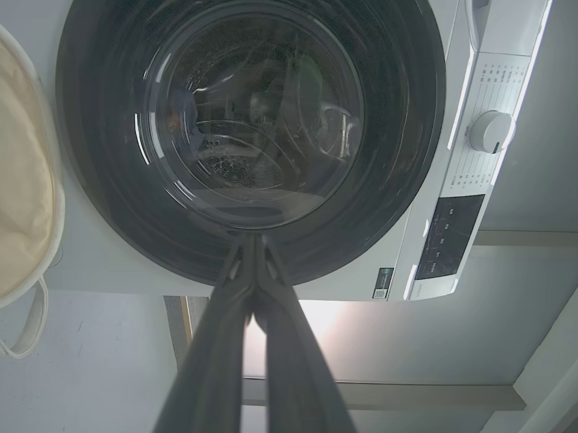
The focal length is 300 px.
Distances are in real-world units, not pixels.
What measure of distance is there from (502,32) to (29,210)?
68.4 cm

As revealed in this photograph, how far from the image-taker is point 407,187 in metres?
0.426

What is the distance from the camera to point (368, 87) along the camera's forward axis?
0.401m

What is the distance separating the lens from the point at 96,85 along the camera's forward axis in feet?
1.124

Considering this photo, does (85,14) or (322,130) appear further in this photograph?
(322,130)

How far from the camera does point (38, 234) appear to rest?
14.19 inches

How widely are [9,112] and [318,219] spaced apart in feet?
1.501

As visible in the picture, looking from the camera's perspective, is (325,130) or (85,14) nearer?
(85,14)

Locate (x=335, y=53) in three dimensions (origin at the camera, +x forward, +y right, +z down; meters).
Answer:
(0.389, 0.060, -0.216)

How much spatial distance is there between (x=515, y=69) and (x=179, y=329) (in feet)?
5.493

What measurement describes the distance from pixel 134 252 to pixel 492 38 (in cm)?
62.7

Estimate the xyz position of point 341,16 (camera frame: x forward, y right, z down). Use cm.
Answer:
(35.9, 6.4, -24.6)

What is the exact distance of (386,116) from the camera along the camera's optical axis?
40.6 centimetres

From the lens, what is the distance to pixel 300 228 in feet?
1.537

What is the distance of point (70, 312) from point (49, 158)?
0.558m

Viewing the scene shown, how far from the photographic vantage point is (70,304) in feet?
2.411

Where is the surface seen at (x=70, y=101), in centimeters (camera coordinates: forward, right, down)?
(33.9, -27.7, -14.6)

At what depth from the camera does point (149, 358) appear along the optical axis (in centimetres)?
128.8

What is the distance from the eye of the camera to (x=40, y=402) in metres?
0.630

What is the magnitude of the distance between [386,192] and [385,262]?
0.148m
